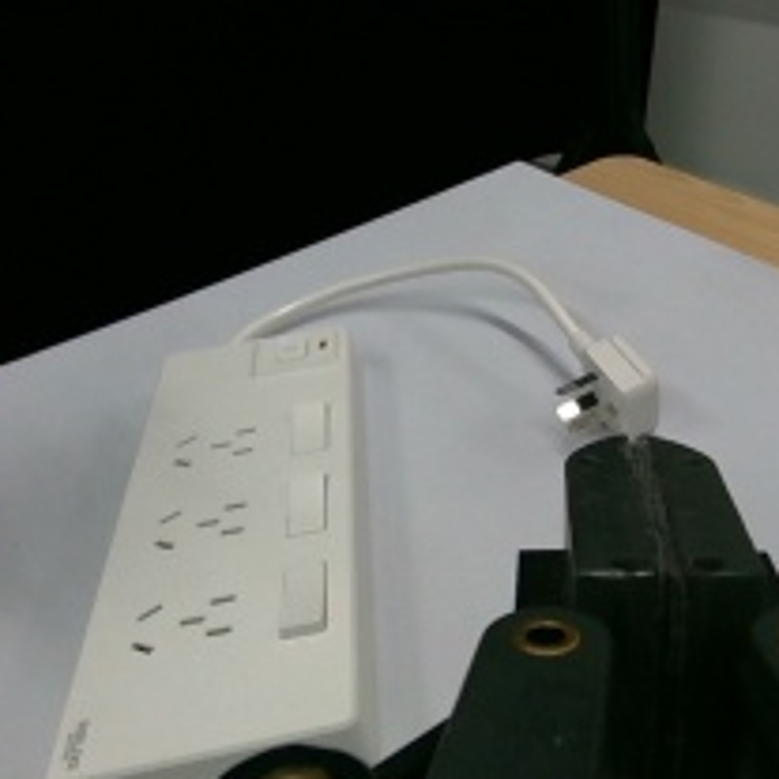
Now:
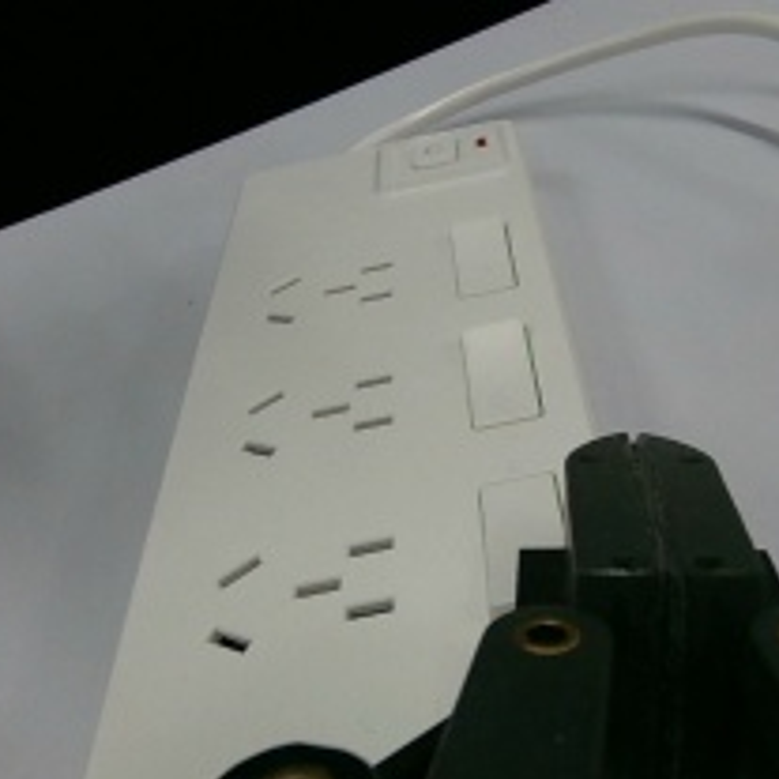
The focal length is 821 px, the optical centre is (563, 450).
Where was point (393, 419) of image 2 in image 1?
[243, 529]
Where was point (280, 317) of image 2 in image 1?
[182, 462]
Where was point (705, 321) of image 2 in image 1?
[449, 467]
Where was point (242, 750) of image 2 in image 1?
[146, 700]
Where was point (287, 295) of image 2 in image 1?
[188, 447]
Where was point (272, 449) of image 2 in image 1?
[172, 546]
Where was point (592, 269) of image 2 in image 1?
[390, 428]
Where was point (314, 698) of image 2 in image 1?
[185, 675]
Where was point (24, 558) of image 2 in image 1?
[10, 610]
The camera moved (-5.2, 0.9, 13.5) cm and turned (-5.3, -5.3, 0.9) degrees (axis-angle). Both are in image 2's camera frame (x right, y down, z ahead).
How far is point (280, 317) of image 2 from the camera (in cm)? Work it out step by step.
Match in image 1: (182, 462)
Lens distortion: small
Without the rotation = (182, 462) rotated by (5.3, 5.3, -0.9) degrees = (270, 392)
Shift in y = 392 − 317 = 75 px
Pixels from centre = 392 − 450 = -58 px
Depth = (focal length × move down − pixels from centre × move ahead) / shift = (821 × 0.9 − (-58) × 13.5) / 75 = (738.9 − (-783)) / 75 = 1521.9 / 75 = 20.3 cm
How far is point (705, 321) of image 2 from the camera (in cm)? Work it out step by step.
Match in image 1: (449, 467)
Lens distortion: small
Without the rotation = (449, 467) rotated by (5.3, 5.3, -0.9) degrees = (525, 392)
Shift in x = 525 − 705 = -180 px
Pixels from centre = 525 − 563 = -38 px
Depth = (focal length × move right − pixels from centre × move ahead) / shift = (821 × (-5.2) − (-38) × 13.5) / (-180) = (-4269.2 − (-513)) / (-180) = -3756.2 / (-180) = 20.9 cm
